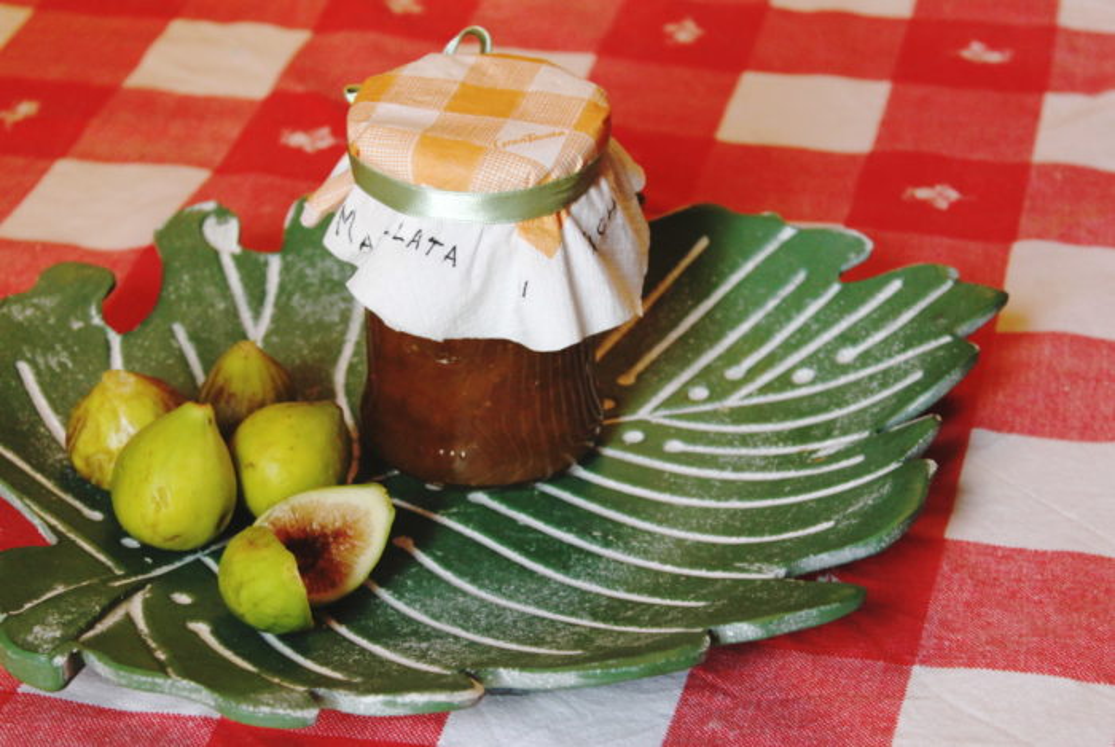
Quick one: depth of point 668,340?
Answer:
Approx. 78.6 cm
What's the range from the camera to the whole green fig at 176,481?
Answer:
Approx. 66.0 cm
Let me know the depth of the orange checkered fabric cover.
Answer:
Approx. 66.0 cm
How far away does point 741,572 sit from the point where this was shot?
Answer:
Approx. 67.2 cm
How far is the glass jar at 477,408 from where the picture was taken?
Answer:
Approx. 69.8 cm
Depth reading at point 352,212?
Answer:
Approx. 67.6 cm
